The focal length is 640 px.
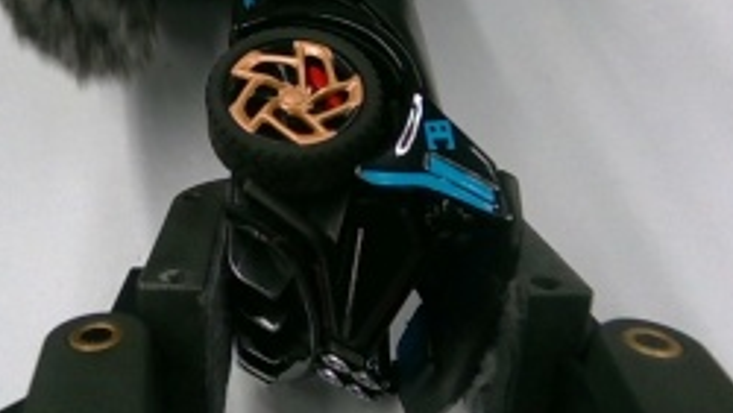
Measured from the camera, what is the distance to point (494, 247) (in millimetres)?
73

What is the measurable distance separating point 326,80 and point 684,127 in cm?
12.5

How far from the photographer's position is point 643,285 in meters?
0.143

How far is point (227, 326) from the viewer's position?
0.261 feet

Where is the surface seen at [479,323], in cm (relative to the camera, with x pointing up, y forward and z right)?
(-1.3, 7.6, 1.2)

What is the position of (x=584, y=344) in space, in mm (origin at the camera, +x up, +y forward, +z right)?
(-15, 73, 23)

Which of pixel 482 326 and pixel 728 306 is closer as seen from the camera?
pixel 482 326

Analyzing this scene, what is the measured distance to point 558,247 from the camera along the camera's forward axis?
0.146 meters

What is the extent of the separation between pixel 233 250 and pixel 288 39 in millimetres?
26

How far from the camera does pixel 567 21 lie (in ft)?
0.595

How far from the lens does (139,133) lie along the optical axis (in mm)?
156

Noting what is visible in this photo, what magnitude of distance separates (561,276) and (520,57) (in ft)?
0.372

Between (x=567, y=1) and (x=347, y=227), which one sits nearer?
(x=347, y=227)

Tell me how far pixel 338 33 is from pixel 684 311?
10.2cm

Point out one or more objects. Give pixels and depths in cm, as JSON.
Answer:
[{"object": "black toy car", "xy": [341, 112], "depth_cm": 6.6}]

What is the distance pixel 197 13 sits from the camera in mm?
178

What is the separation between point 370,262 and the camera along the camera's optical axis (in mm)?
74

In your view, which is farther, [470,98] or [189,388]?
[470,98]
